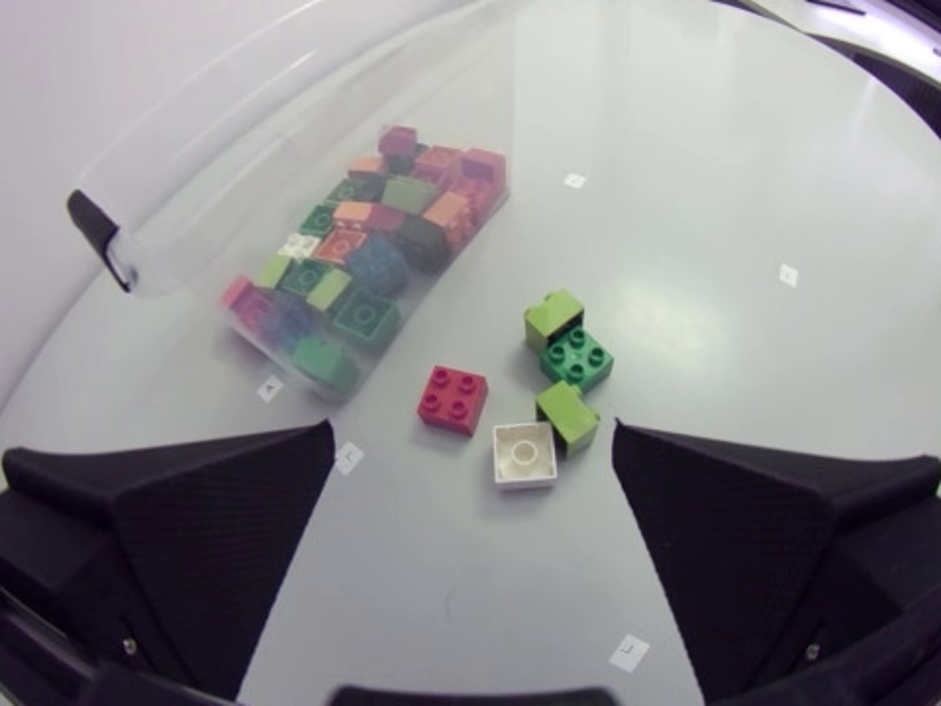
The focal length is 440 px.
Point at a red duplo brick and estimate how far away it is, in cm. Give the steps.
Position in the image: (453, 401)
Edges: (425, 391), (481, 407)
Size in pixels = sqrt((481 - 425)**2 + (407 - 391)**2) = 58 px
Real size ~ 3.3 cm
Depth = focal length * real size / size in pixels = 440 * 3.3 / 58 = 25.0 cm
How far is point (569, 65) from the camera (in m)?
0.492
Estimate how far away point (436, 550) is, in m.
0.219
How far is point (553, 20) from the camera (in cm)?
59.8
